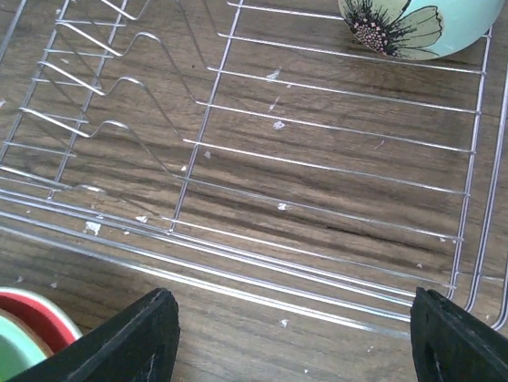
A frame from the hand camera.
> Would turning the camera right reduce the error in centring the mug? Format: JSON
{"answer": "yes"}
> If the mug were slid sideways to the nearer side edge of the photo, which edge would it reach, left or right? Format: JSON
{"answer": "right"}
